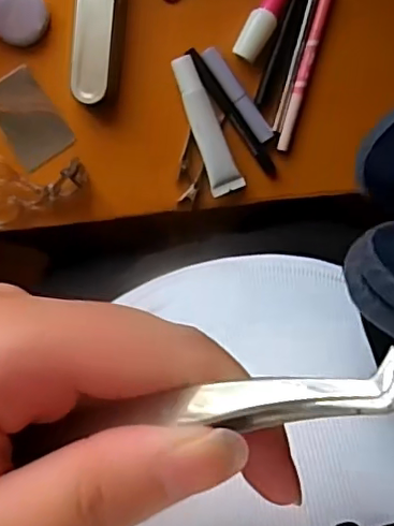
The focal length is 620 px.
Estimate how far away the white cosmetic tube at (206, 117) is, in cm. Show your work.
Edges: (184, 55), (230, 193)
Real span parallel to the image plane ~ 11.9 cm
Span in pixels = sqrt((230 - 184)**2 + (193 - 55)**2) = 145 px
Depth = focal length * real span / span in pixels = 620 * 11.9 / 145 = 50.9 cm
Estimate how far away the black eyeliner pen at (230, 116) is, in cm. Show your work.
Edges: (187, 51), (275, 177)
Real span parallel to the image plane ~ 12.7 cm
Span in pixels = sqrt((275 - 187)**2 + (177 - 51)**2) = 154 px
Depth = focal length * real span / span in pixels = 620 * 12.7 / 154 = 51.1 cm
